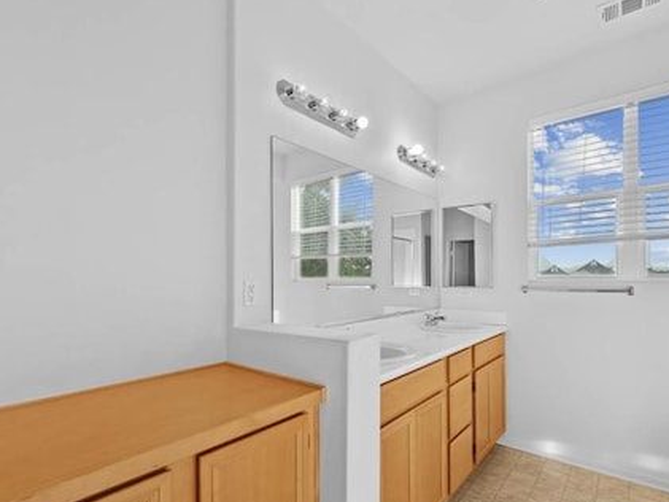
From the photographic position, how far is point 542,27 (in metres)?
2.28

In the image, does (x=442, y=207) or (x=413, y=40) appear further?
(x=442, y=207)

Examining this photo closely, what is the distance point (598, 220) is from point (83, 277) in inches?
111

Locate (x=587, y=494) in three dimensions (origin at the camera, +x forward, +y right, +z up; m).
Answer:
(2.03, 1.49, -1.43)

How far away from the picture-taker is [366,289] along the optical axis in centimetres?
237

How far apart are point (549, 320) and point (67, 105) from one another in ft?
9.22

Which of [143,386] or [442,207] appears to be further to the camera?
[442,207]

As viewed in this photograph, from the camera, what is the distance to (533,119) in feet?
9.00

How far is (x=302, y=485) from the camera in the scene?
1124 millimetres

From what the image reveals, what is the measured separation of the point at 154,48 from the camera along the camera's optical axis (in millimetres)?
1504

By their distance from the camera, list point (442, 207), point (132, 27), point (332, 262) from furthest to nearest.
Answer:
point (442, 207) > point (332, 262) > point (132, 27)

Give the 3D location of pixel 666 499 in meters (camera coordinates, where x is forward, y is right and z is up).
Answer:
(1.95, 1.90, -1.42)

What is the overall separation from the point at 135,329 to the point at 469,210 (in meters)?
2.48

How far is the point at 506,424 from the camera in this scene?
2.66m

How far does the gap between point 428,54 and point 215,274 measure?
2033 millimetres

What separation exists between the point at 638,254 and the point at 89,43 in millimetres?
2898

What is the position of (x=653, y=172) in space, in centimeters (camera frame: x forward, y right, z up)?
(225, 196, 47)

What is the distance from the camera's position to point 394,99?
9.03 ft

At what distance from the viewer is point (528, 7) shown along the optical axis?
2.12 m

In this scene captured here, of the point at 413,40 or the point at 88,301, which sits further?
the point at 413,40

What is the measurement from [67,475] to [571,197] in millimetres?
2911

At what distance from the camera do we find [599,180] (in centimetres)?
246

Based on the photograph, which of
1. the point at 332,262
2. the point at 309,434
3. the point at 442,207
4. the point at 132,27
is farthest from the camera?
the point at 442,207
